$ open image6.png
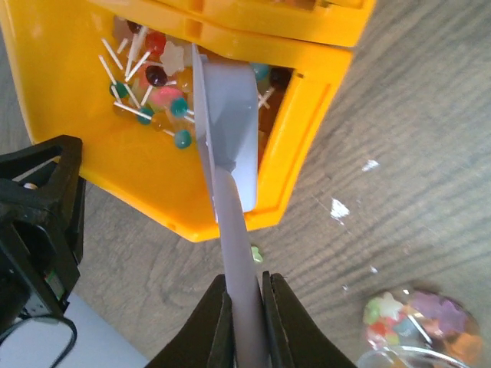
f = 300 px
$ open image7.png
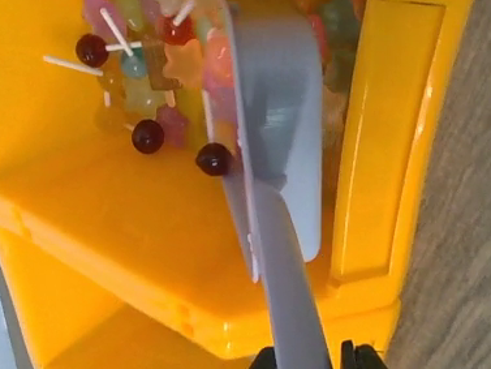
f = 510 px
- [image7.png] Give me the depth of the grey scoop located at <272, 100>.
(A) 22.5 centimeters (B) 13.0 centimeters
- B
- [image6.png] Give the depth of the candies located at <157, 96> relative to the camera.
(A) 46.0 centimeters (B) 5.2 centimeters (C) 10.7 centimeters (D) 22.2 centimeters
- D
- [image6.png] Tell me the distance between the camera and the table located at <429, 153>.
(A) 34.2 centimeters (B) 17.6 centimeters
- B
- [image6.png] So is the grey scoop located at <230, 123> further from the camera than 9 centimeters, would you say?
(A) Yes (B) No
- A
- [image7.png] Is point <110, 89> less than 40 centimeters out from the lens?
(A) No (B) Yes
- B
